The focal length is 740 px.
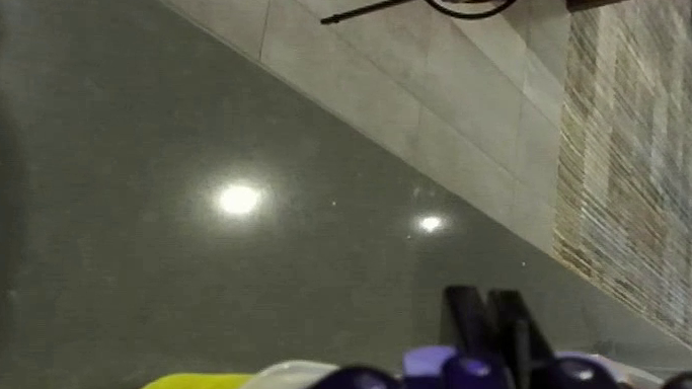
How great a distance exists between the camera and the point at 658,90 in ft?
12.884

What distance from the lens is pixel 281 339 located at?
265mm

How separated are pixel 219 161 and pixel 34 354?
0.086m

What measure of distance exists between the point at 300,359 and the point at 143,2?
0.436 feet

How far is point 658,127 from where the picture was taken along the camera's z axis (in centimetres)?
390.3

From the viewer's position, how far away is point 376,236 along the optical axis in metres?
0.316

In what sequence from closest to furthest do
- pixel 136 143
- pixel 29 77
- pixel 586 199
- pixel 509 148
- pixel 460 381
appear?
pixel 460 381, pixel 29 77, pixel 136 143, pixel 509 148, pixel 586 199

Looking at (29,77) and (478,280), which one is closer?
(29,77)

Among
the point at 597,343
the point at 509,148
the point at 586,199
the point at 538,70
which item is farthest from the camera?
the point at 586,199

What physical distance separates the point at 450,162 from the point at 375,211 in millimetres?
1829

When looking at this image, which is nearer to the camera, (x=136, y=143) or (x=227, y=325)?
(x=136, y=143)

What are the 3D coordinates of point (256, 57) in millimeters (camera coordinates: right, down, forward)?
(-176, -269, 1503)

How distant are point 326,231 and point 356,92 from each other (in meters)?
1.499

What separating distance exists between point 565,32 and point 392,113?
1.301m

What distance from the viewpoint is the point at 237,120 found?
0.837ft

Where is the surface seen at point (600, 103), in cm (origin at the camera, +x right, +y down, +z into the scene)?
(107.5, -38.0, 318.1)

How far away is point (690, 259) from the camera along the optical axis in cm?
438.8

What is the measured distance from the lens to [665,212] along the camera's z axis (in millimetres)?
3965

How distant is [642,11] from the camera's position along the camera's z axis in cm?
373.8

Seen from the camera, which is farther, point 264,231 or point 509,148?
point 509,148

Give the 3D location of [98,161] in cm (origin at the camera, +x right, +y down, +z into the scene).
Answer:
(-6.9, -0.9, 21.1)

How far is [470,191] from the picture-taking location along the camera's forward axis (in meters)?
2.201

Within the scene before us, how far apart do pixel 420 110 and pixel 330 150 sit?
1733 mm
